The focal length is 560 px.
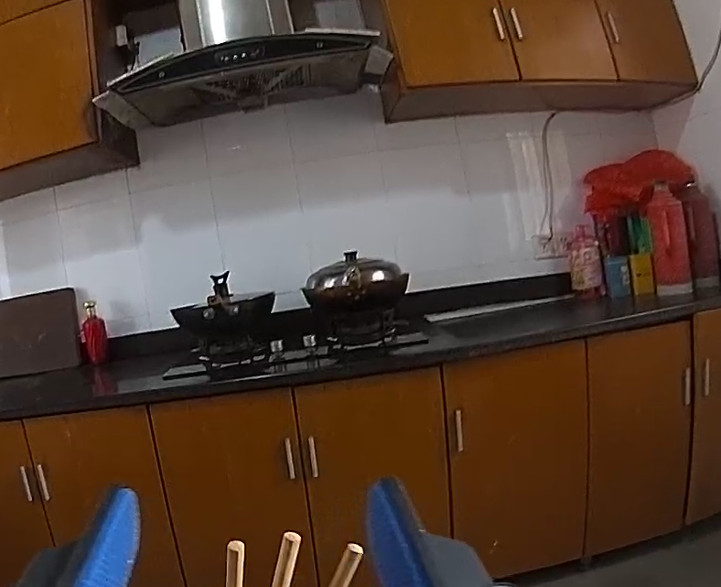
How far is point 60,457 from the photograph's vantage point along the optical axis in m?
1.315

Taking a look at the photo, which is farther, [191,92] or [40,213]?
[40,213]

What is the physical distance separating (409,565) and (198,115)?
196.7 centimetres

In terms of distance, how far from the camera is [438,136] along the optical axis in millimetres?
1947

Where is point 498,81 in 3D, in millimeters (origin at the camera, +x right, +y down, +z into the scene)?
(431, -636, 1589)

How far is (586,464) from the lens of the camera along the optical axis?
1443mm

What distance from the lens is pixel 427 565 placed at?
85 millimetres

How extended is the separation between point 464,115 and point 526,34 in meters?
0.420

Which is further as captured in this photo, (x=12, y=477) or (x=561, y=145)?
(x=561, y=145)

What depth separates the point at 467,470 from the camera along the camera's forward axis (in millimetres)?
1414

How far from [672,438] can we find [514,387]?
56.7 cm

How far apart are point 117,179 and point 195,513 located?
1202 millimetres

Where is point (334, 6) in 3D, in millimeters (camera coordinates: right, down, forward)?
(-55, -1057, 1900)

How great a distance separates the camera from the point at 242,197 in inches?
74.67

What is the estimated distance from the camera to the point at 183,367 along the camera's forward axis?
4.998ft

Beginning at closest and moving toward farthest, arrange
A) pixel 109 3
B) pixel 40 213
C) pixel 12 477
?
1. pixel 12 477
2. pixel 109 3
3. pixel 40 213

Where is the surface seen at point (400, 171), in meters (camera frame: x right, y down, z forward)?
(0.146, -0.422, 1.938)

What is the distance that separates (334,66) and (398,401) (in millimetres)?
998

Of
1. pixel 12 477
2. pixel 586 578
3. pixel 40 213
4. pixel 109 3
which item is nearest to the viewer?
pixel 12 477

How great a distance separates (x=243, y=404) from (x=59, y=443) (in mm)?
524

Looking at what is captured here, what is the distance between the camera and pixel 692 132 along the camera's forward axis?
1777 millimetres

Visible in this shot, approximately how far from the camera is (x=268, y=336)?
164.0cm

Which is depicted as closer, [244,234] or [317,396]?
[317,396]
